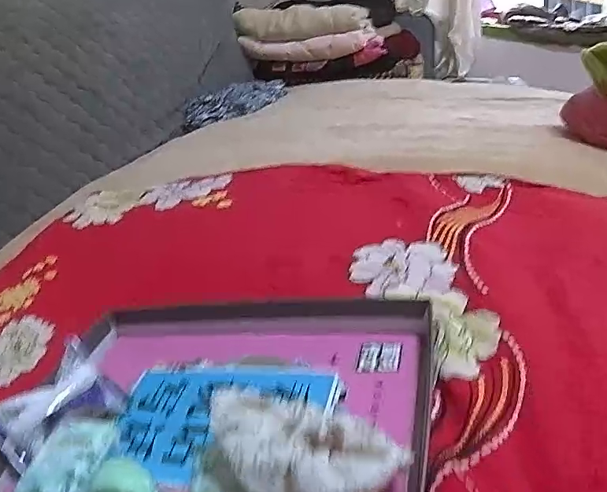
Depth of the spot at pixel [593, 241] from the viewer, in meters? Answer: 0.457 meters
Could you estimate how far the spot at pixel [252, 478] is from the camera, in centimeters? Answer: 20.3 centimeters
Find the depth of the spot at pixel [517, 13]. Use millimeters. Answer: 2516 millimeters
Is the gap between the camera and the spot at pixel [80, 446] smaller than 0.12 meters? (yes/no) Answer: No
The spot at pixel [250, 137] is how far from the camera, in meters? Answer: 1.077 meters
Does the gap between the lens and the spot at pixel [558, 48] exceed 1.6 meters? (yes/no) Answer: Yes
